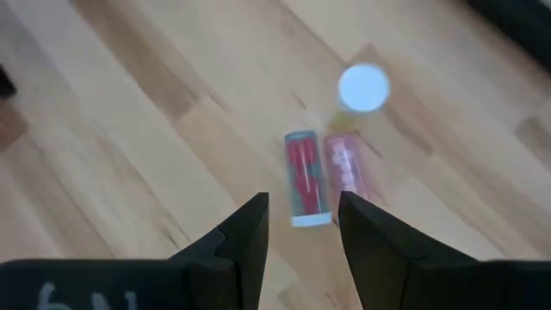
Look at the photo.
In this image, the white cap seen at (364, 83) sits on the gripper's right.
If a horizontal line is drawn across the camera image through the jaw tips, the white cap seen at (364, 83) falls above it.
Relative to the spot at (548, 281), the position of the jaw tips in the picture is higher.
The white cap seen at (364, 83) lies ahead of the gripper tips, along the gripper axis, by 5.4 cm.
